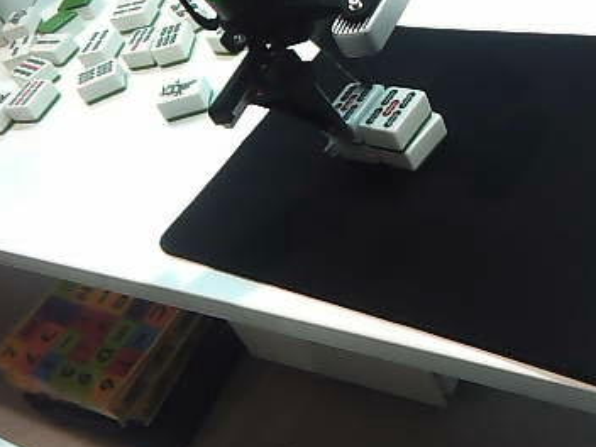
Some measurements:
Query: Estimate, in the real 3D scene, the distance from point (87, 386) to the spare tiles located at (29, 90).
Result: about 0.65 meters
Query: Compute the depth of the spare tiles located at (29, 90) in camera coordinates.
Result: about 0.83 meters
Query: i need the depth for point (192, 407)
Result: about 1.41 meters
Query: Next, the distance between point (588, 78) and point (22, 193).
Result: about 0.50 meters
Query: Next, the distance between point (104, 407) and point (183, 397).
Result: about 0.16 meters
Query: Where along the depth axis is point (183, 397), counting from the camera?
Result: about 1.40 meters
